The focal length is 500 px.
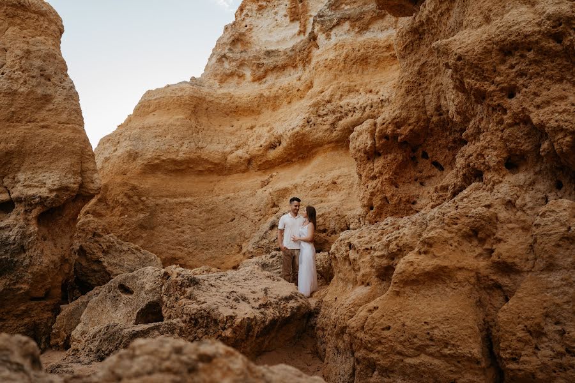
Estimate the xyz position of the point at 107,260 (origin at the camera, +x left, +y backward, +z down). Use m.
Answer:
(2.49, -6.91, 0.96)

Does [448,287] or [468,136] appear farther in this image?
[468,136]

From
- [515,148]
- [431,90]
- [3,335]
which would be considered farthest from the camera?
[431,90]

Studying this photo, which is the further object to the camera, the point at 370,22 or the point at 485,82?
the point at 370,22

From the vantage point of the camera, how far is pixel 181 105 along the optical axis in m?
11.0

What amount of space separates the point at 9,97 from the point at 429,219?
5.37 meters

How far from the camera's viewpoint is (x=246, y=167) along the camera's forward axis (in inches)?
413

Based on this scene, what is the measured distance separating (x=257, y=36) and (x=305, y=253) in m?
8.73

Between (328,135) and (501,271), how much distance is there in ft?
21.7

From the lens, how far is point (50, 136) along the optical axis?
6199 mm

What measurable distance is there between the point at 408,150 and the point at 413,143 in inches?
4.6

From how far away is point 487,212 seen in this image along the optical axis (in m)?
3.02

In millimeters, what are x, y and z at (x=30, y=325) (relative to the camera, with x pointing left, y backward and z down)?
(2833, -5535, 1485)

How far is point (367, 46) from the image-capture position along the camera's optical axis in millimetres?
10039

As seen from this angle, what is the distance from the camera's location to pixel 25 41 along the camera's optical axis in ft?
21.7

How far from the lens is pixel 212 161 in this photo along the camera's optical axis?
10.5 m

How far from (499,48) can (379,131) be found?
2177 millimetres

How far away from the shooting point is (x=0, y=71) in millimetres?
6324

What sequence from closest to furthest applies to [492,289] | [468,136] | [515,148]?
[492,289], [515,148], [468,136]

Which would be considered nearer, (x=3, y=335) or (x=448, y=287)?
(x=3, y=335)

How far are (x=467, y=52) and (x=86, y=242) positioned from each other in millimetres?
5606

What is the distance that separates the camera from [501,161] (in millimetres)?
3477

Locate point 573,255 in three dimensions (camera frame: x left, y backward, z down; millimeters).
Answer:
(-1478, -2592, 332)
